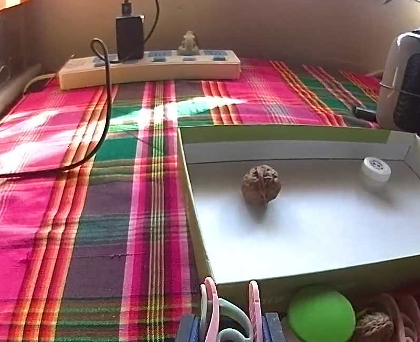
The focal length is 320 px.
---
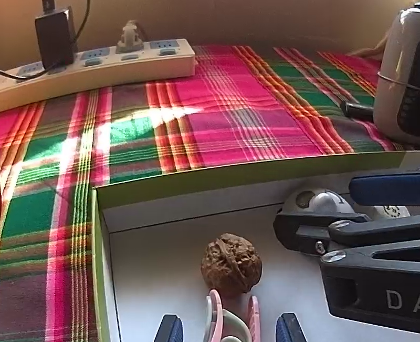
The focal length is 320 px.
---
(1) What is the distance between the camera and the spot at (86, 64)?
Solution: Measured from the camera, the spot at (86, 64) is 32.5 centimetres away.
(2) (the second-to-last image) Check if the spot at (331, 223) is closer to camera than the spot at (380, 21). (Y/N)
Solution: Y.
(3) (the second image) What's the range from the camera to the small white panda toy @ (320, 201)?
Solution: From where the picture was taken, the small white panda toy @ (320, 201) is about 16.8 centimetres away.
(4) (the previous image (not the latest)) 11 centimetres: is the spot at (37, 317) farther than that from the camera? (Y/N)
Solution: Y.
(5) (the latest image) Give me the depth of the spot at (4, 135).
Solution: The camera's distance to the spot at (4, 135) comes out to 26.9 centimetres.
